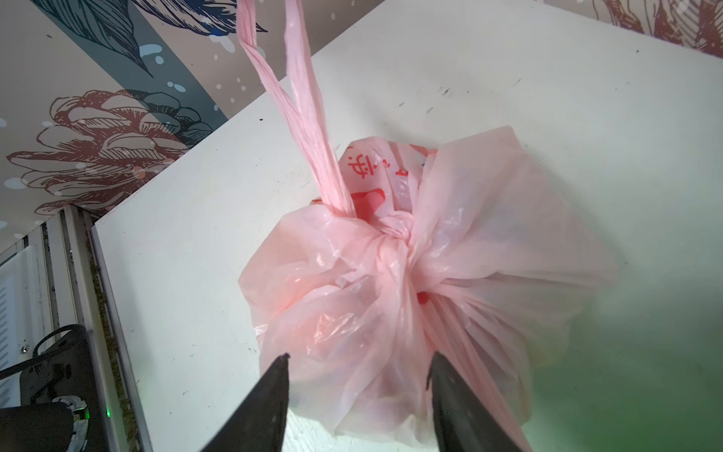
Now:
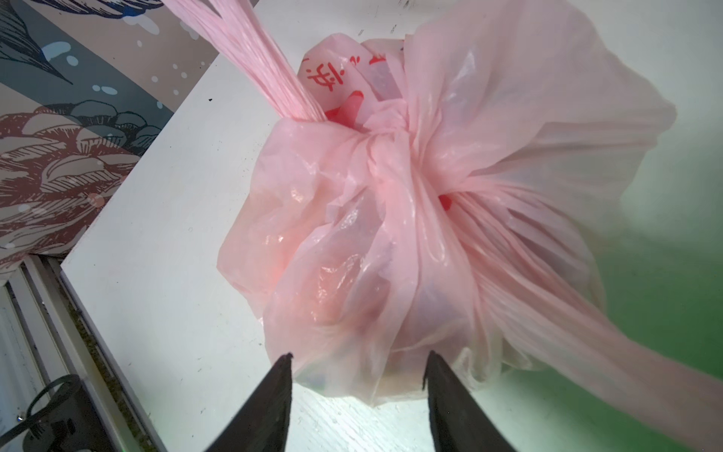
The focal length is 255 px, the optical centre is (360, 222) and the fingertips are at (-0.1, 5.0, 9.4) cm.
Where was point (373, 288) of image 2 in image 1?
[358, 344]
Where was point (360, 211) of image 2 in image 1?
[362, 286]
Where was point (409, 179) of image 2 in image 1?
[401, 283]
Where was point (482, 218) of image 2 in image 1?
[446, 317]
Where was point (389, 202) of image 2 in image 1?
[384, 288]
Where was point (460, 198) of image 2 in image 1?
[434, 297]
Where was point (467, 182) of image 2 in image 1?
[442, 288]
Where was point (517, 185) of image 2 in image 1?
[479, 301]
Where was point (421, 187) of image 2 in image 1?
[407, 290]
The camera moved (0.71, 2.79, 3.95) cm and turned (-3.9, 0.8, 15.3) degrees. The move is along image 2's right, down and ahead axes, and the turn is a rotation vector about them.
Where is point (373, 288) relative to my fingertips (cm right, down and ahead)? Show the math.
Same point in image 1: (358, 344)
Lens distortion: small, but non-square pixels can throw off triangulation
Depth by eye ≈ 11.5 cm
Right of the camera ≈ 0.6 cm
Down from the camera ≈ 2.8 cm
From the fingertips = (right, down, depth) - fingertips = (0.6, 2.8, 11.5) - (-0.1, 5.0, 9.4) = (0.7, -2.2, 2.1) cm
Would closing now pinch that exact spot? no
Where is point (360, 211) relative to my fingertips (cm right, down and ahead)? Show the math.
Same point in image 1: (362, 286)
Lens distortion: small, but non-square pixels can throw off triangulation
Depth by eye ≈ 11.4 cm
Right of the camera = (x - centre x) × depth / focal length = (360 - 360) × 11.4 / 255 = 0.0 cm
Down from the camera = (y - centre y) × depth / focal length = (211 - 222) × 11.4 / 255 = -0.5 cm
From the fingertips = (right, down, depth) - fingertips = (0.0, -0.5, 11.4) - (-0.1, 5.0, 9.4) = (0.1, -5.5, 2.0) cm
Would closing now pinch that exact spot? no
